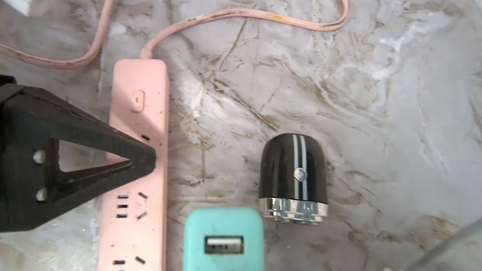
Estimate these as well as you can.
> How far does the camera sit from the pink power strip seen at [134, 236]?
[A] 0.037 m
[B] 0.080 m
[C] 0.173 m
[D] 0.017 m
C
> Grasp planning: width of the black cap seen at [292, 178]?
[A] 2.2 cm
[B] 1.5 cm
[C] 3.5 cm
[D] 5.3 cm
D
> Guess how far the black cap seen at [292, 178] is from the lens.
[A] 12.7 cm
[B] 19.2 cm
B
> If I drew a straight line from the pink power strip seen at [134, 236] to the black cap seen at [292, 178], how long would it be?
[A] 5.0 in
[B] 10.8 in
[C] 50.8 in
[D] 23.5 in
A
